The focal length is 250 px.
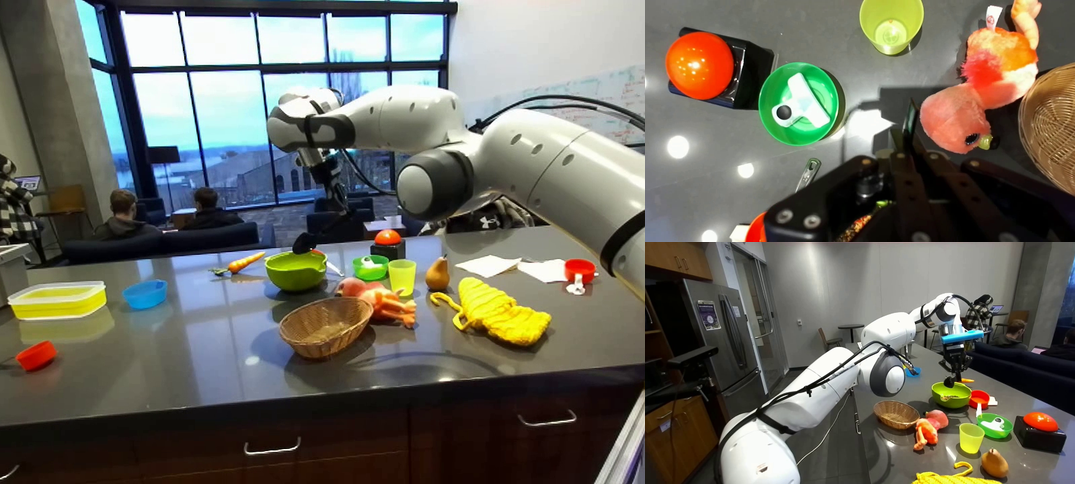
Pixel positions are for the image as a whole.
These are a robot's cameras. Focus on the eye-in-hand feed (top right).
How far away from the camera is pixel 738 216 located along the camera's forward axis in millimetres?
425

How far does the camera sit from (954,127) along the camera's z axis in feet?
0.994

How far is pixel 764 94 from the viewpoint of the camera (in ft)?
1.209

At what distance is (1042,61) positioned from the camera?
35.4 cm

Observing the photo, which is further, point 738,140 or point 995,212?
point 738,140

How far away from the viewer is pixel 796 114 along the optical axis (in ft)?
1.200

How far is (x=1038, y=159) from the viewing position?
0.308 meters

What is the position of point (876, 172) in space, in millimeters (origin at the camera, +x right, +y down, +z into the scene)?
(8, 25, 120)

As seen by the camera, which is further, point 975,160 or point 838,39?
point 838,39

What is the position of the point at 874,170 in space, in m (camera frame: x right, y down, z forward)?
(0.007, 0.024, 0.117)

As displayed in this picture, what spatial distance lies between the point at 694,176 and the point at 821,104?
26.5cm

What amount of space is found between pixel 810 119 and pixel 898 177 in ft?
0.961

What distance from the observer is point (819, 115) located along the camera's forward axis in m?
0.377

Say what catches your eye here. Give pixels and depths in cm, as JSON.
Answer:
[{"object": "white clip", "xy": [807, 102], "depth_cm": 37.3}, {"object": "pink plush bird", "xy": [952, 117], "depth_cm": 30.3}, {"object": "yellow-green tumbler", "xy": [891, 20], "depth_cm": 37.7}, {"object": "red dome button", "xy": [699, 65], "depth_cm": 30.1}, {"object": "small bowl", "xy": [796, 137], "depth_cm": 38.7}]

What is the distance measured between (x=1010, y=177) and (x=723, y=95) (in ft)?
1.123

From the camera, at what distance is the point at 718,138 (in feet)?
1.400

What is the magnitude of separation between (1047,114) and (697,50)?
0.474 m

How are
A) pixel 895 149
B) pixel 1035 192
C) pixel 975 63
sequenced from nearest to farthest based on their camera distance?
pixel 1035 192 < pixel 895 149 < pixel 975 63
